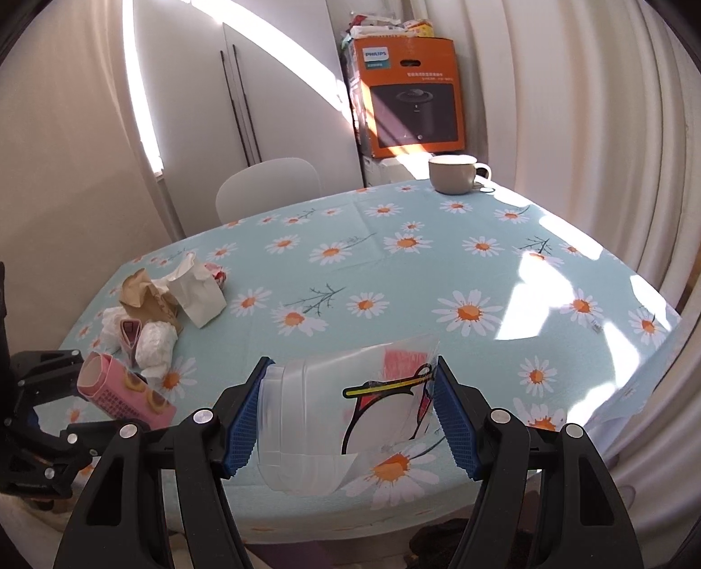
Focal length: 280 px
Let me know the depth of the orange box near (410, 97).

about 90.9 cm

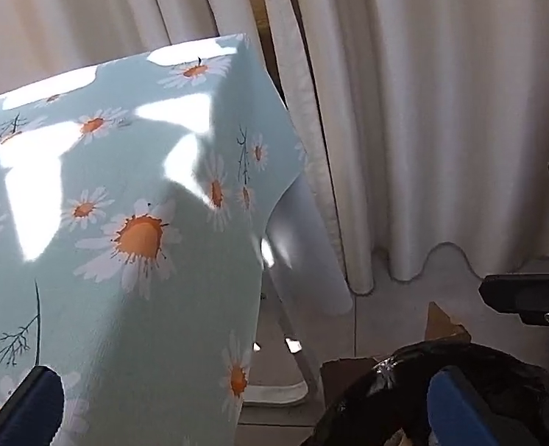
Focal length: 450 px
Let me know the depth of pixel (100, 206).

about 23.8 cm

